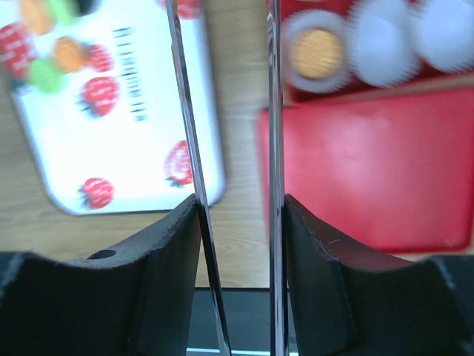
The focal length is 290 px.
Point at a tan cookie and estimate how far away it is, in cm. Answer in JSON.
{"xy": [316, 55], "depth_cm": 29.4}
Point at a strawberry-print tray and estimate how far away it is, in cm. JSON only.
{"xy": [87, 64], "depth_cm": 34.9}
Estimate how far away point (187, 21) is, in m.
0.312
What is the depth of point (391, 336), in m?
0.041
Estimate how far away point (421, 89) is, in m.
0.303
